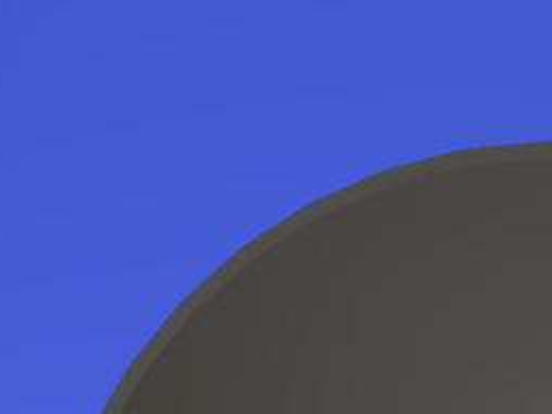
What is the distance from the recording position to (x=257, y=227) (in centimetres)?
25.3

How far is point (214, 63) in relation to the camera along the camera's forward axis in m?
0.27

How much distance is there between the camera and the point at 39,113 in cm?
28.0

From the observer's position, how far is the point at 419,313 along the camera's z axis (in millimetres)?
214

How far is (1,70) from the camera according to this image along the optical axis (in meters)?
0.29
